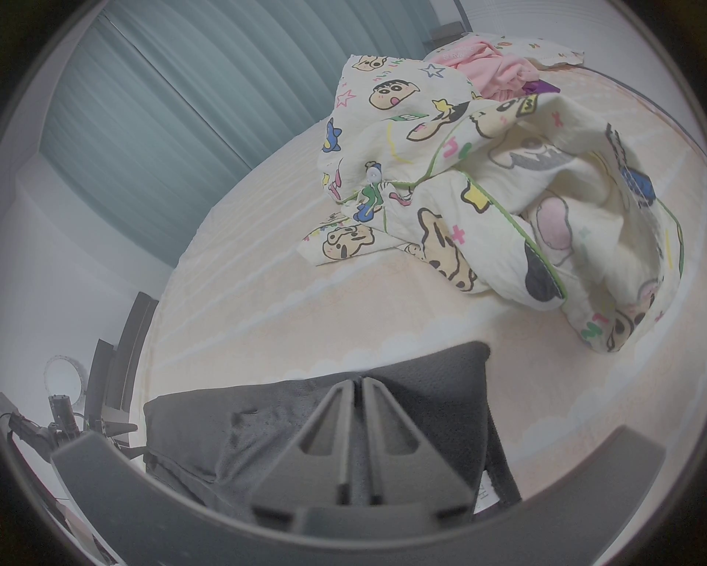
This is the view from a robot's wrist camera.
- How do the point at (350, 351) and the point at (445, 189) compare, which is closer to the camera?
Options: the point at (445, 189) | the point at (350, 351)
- the point at (445, 189)
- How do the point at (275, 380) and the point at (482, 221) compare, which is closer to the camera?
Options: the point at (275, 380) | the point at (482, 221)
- the point at (482, 221)
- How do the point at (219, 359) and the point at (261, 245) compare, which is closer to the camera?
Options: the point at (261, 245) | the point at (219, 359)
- the point at (219, 359)
